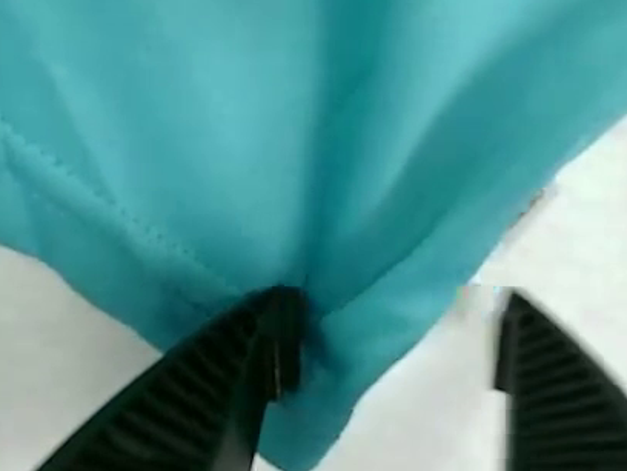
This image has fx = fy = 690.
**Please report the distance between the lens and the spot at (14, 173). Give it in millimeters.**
123 millimeters.

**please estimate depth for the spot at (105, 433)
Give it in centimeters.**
9.2 centimeters.

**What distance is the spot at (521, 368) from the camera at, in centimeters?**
10.3 centimeters.

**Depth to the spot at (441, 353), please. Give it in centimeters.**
13.9 centimeters.

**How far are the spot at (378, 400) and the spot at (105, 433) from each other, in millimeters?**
67 millimeters.

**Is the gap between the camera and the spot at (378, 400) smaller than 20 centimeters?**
Yep.

